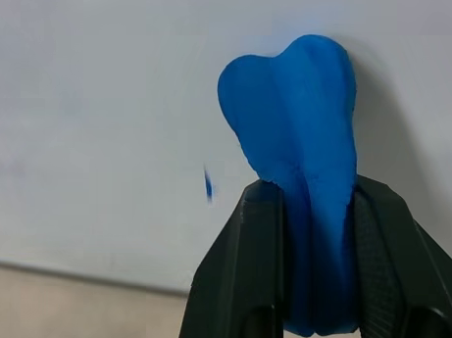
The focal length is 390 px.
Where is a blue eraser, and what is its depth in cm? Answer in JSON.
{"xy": [287, 103], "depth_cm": 9.4}
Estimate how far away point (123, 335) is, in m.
0.182
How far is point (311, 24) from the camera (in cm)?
10.1
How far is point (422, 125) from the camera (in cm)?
10.8
